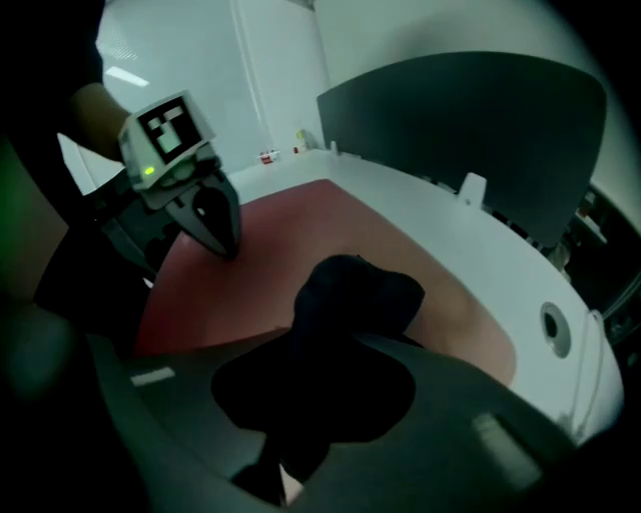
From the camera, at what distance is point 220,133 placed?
0.602 m

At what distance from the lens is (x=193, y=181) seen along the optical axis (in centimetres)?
13.2

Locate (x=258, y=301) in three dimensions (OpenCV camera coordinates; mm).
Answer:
(-63, 48, 145)

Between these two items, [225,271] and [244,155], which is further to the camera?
[244,155]

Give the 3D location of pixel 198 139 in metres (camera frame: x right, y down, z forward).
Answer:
(-0.124, -0.117, 0.106)

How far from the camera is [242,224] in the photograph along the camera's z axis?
259 mm

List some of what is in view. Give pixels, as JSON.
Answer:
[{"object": "dark partition", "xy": [471, 130]}, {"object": "dark cloth", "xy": [353, 299]}]

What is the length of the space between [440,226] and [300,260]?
0.633 feet

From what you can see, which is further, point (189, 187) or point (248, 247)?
point (248, 247)

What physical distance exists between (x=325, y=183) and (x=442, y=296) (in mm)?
314

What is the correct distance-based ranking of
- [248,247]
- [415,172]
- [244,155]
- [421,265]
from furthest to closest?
[244,155] → [415,172] → [248,247] → [421,265]

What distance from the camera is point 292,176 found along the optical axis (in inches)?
16.74

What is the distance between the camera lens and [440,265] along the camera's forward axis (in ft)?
0.445

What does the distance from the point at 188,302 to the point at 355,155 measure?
60.4cm

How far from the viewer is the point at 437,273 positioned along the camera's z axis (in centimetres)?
13.0

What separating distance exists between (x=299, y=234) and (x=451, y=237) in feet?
0.666

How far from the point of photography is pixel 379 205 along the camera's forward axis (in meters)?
0.233

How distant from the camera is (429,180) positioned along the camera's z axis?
0.267 m
